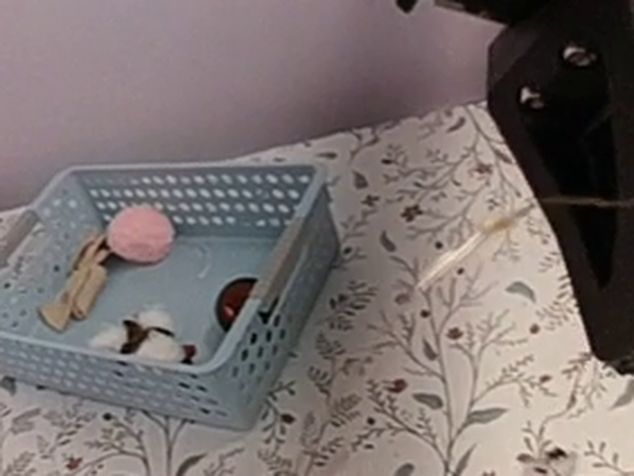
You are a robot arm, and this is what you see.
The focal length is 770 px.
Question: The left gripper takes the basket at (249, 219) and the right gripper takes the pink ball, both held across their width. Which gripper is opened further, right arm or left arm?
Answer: left arm

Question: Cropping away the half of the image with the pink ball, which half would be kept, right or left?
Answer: right

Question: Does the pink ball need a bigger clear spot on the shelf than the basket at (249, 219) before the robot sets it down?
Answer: no

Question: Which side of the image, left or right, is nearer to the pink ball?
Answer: left

